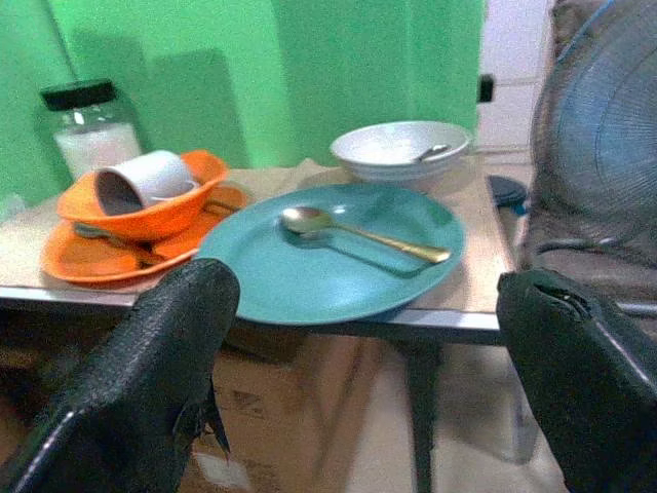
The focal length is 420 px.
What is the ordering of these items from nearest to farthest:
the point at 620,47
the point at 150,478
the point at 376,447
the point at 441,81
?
the point at 150,478
the point at 441,81
the point at 620,47
the point at 376,447

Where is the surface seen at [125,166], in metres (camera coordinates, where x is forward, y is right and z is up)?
(0.418, -0.208, 0.081)

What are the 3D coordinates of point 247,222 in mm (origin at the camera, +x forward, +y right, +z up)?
(413, -83, 24)

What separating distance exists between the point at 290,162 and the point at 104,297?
12.77 inches

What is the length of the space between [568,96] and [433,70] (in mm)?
302

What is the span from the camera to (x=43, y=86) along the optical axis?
59.2 centimetres

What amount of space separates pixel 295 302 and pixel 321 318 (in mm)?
63

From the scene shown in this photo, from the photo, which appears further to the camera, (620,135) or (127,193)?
(620,135)

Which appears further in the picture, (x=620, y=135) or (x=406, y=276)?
(x=620, y=135)

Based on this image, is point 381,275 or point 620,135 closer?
point 381,275

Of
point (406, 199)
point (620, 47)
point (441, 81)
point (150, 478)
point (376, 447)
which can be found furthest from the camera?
point (376, 447)

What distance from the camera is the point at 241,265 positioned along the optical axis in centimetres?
37.0

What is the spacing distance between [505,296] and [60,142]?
651 mm

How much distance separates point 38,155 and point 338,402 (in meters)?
0.612

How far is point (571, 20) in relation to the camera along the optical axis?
30.89 inches

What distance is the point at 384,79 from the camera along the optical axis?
20.75 inches

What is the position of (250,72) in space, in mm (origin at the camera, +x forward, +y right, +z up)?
(561, -110, 236)

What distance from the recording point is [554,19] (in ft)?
2.687

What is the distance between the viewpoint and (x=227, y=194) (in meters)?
0.509

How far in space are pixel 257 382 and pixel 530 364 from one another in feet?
1.726

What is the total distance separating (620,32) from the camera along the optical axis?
59.8 centimetres

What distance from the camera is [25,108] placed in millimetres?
571

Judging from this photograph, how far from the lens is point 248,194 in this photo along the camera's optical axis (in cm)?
54.5
